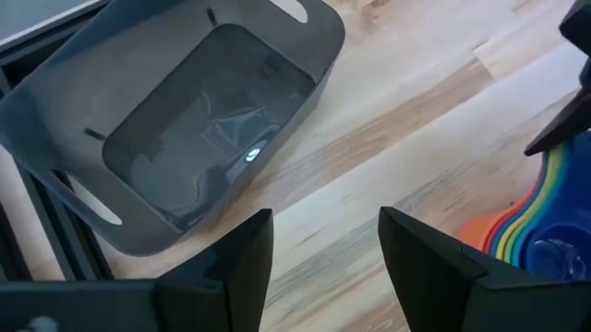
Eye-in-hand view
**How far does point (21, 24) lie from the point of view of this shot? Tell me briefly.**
From the lens, point (21, 24) is about 0.273 m away.

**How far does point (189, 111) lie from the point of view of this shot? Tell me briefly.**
From the lens, point (189, 111) is about 0.262 m away.

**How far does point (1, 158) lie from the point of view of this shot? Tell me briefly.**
From the lens, point (1, 158) is about 0.245 m away.

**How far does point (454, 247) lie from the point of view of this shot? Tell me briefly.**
From the lens, point (454, 247) is about 0.072 m away.

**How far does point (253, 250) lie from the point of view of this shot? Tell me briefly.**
From the lens, point (253, 250) is about 0.075 m away.

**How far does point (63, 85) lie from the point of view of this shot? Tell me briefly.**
From the lens, point (63, 85) is about 0.209 m away.

